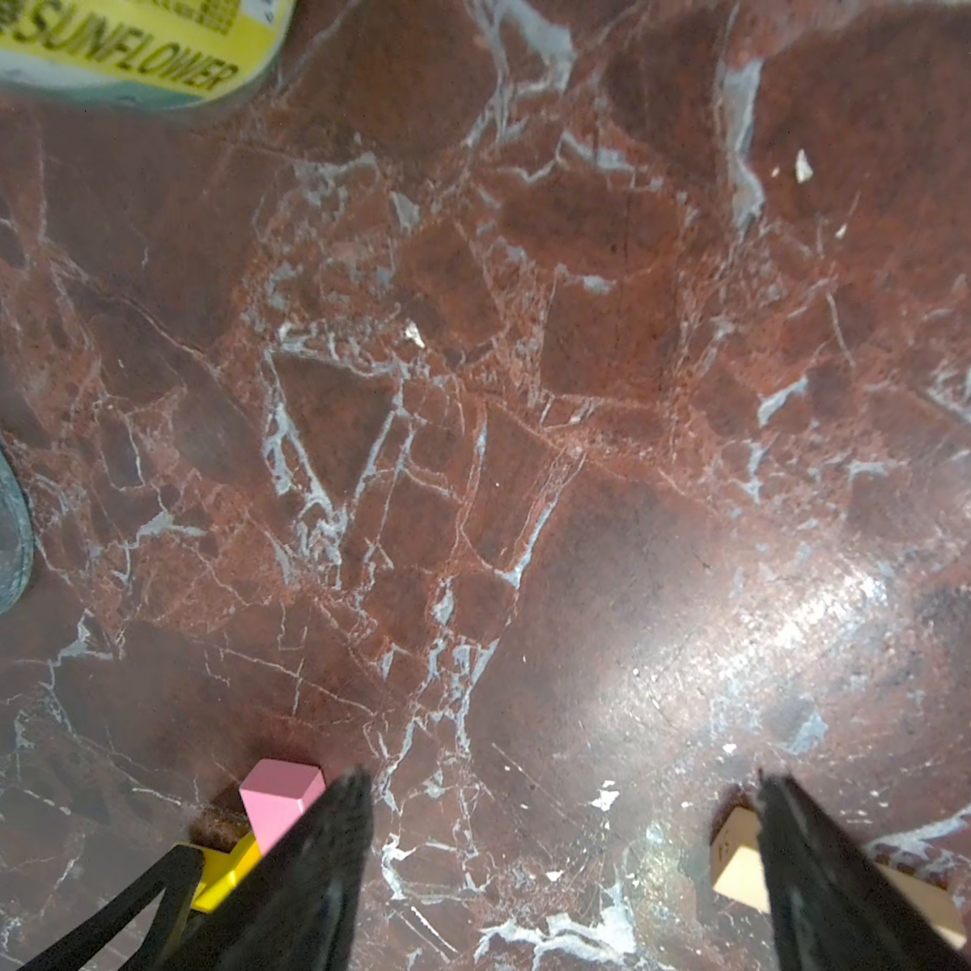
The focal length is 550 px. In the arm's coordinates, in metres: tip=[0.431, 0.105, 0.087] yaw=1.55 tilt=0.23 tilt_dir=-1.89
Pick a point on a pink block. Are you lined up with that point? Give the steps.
Pink block: at (282, 786)
Where the gripper would land: (625, 554)
Gap right in the image ≈ -0.137 m
Gap up in the image ≈ -0.115 m
Image right, in the arm's axes = (cos(yaw), sin(yaw)) = (cos(1.55), sin(1.55)) = (0.021, 1.000)
Image up, in the arm's axes = (-sin(yaw), cos(yaw)) = (-1.000, 0.021)
Move = gap right * image right + gap up * image up = -0.137 * (0.021, 1.000) + (-0.115) * (-1.000, 0.021) = (0.112, -0.139) m
Goal = tip + move = (0.431, 0.105) + (0.112, -0.139) = (0.543, -0.034) m
Distance to move = sqrt(0.112^2 + (-0.139)^2) = 0.179 m
Lined up (within 0.02 m)? 0.179 >= 0.02, so no
